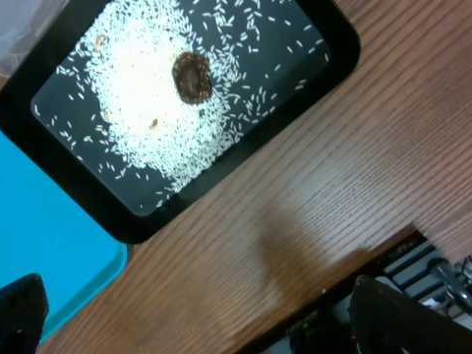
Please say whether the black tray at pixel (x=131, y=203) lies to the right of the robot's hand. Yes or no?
no

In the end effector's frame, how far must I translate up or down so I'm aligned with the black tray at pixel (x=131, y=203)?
Go 9.8 centimeters down.

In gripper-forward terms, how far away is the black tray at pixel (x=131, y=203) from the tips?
22.7 centimeters in the pointing direction.

